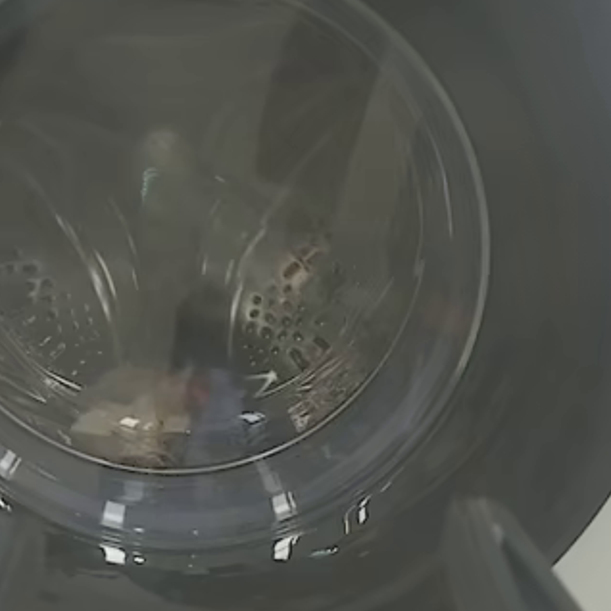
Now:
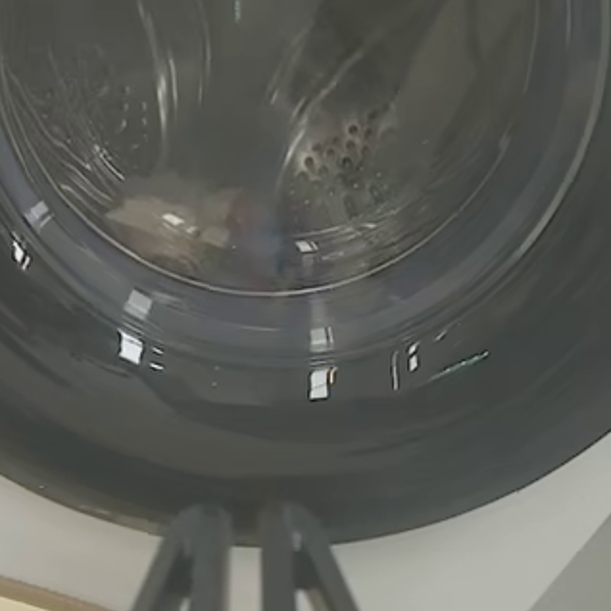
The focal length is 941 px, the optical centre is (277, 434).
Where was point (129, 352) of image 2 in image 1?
[114, 557]
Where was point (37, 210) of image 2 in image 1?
[5, 460]
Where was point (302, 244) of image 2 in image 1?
[250, 415]
